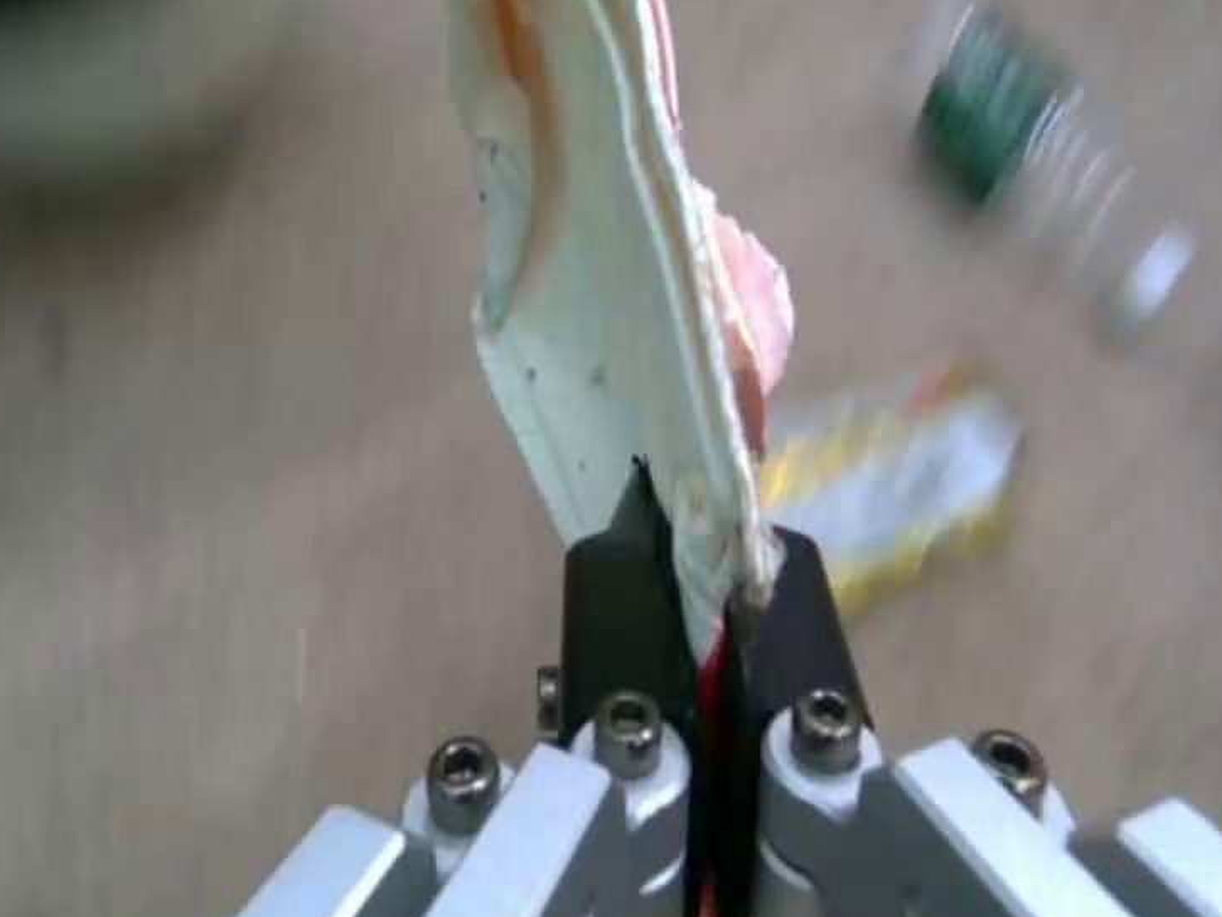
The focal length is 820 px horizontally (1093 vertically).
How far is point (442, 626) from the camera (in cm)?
31.5
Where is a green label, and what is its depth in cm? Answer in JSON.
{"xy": [990, 108], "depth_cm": 45.3}
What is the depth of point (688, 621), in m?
0.112
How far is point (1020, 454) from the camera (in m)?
0.411
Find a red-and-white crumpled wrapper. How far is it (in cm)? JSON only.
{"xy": [617, 319], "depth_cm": 12.5}
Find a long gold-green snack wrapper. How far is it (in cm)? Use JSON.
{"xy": [895, 479], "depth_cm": 36.7}
